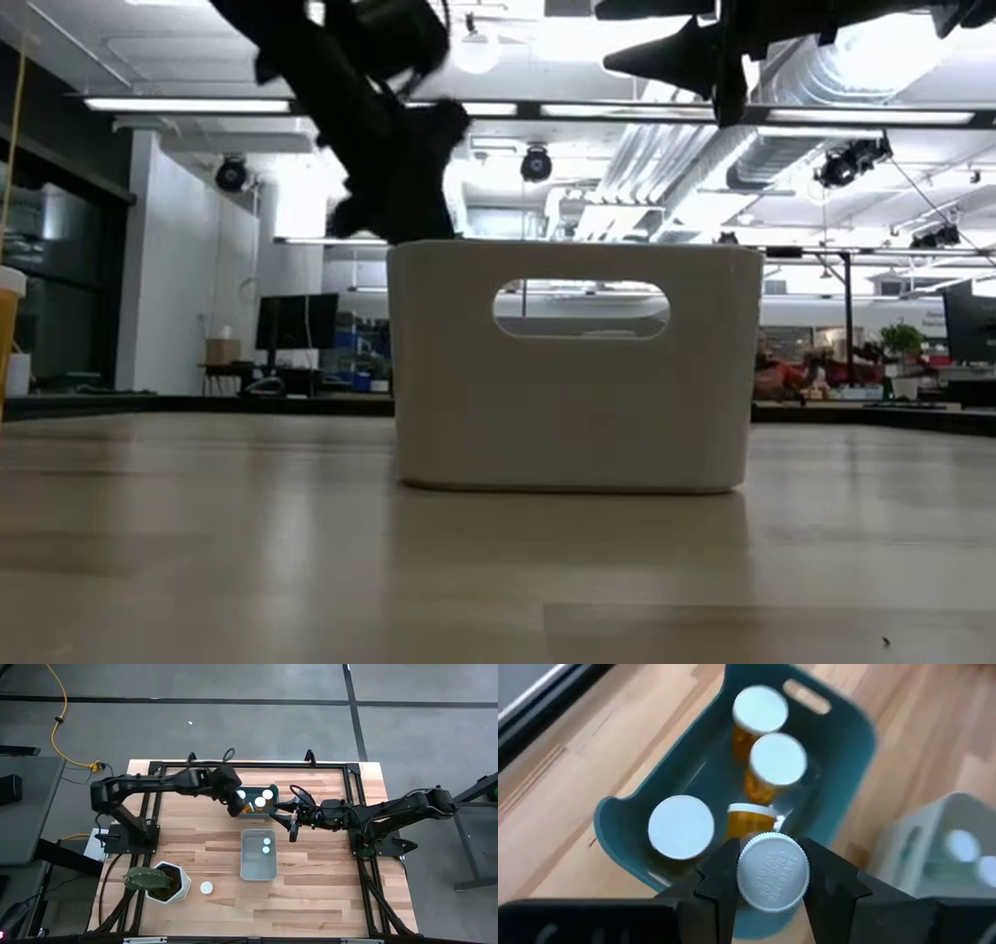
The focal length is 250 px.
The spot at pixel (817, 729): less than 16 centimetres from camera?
no

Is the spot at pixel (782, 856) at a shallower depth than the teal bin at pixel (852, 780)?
yes

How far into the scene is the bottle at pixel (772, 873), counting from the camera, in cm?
around 8.5 centimetres

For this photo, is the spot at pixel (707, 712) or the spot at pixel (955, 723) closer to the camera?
the spot at pixel (707, 712)

